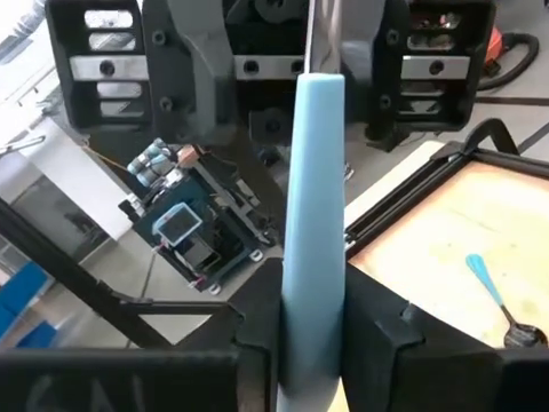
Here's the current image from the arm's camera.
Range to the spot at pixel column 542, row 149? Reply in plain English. Around 193.7 cm.
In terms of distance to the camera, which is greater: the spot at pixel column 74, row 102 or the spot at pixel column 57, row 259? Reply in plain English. The spot at pixel column 57, row 259 lies farther out.
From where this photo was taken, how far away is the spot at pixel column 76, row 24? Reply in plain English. 14.8 cm, roughly.
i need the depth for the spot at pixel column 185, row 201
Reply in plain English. The spot at pixel column 185, row 201 sits about 273.7 cm away.
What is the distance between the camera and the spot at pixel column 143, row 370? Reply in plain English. It's about 3.5 cm away.
